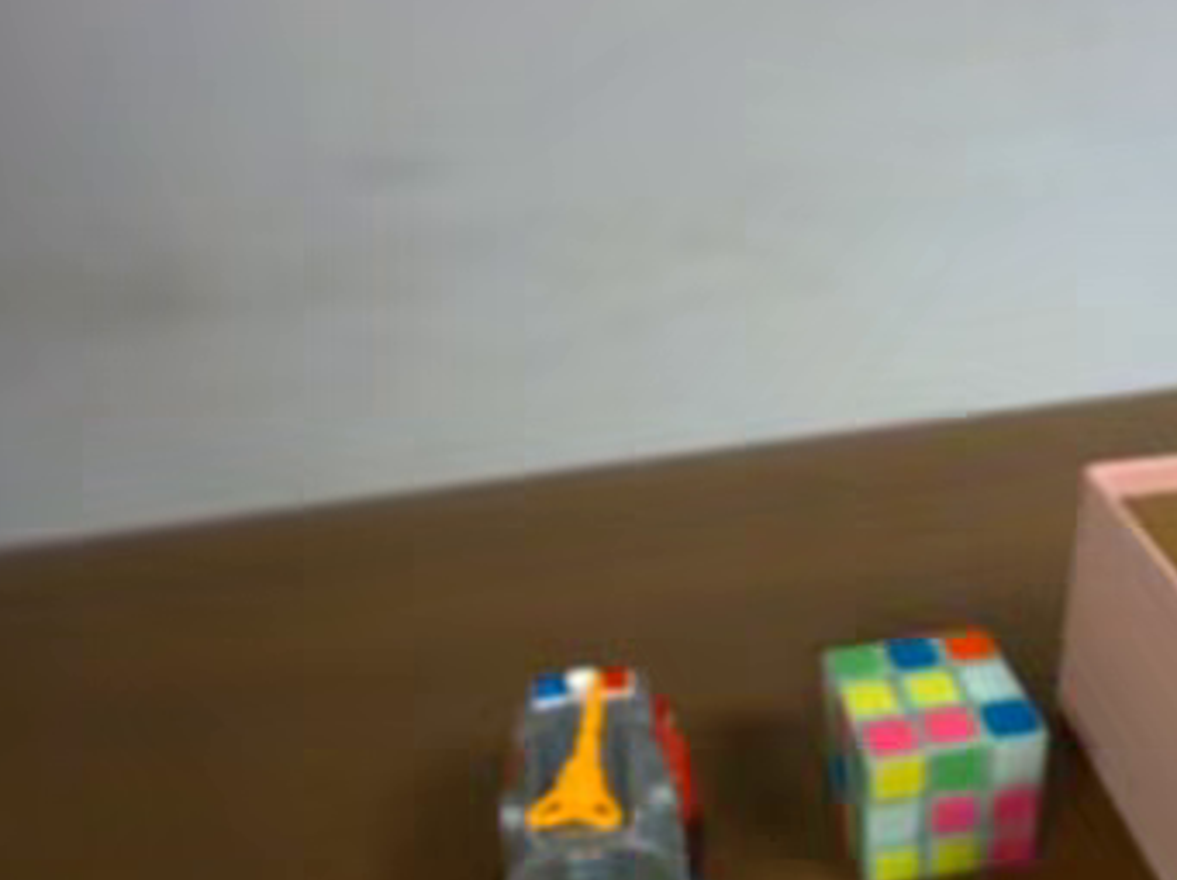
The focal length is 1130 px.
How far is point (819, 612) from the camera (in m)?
0.497
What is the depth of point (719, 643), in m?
0.482
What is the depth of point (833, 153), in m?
0.570
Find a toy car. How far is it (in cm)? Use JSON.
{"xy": [602, 878], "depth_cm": 30.5}
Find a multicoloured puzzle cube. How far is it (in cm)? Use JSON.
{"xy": [933, 716], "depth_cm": 34.6}
